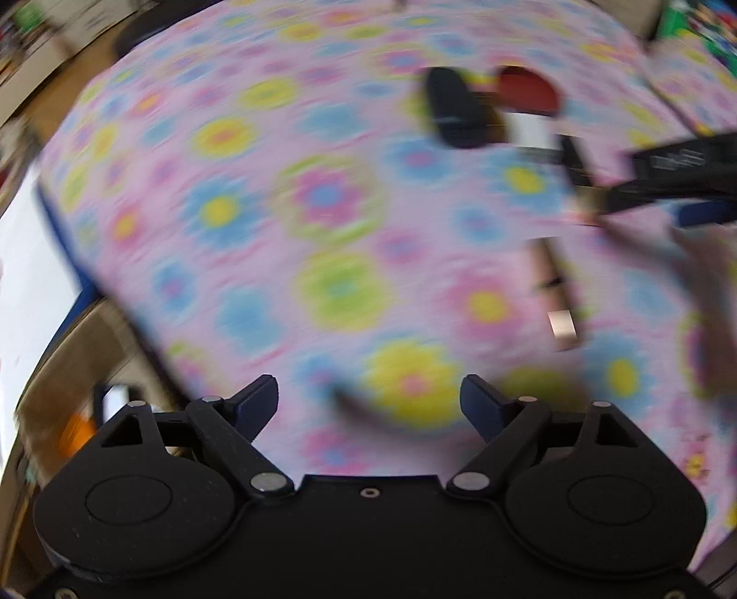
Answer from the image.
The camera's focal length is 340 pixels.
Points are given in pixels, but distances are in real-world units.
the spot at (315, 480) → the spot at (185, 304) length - 8 inches
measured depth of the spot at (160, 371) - 10 inches
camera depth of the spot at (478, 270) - 8 inches
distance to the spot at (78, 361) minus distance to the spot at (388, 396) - 3 inches
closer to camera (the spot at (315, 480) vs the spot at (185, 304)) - the spot at (315, 480)
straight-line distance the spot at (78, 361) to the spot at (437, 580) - 16 inches
